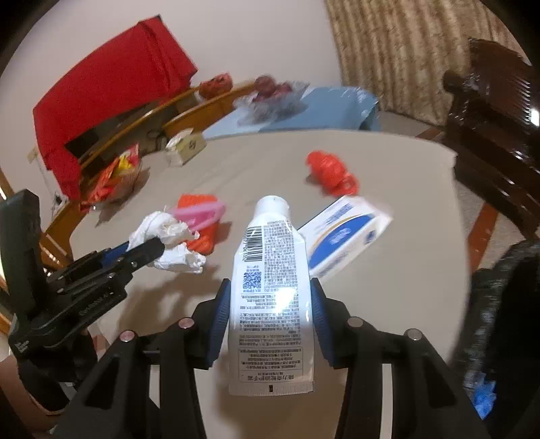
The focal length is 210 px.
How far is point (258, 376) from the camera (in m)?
0.084
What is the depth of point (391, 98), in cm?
155.0
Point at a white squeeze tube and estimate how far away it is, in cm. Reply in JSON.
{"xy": [270, 327], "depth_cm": 9.8}
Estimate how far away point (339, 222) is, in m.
0.217
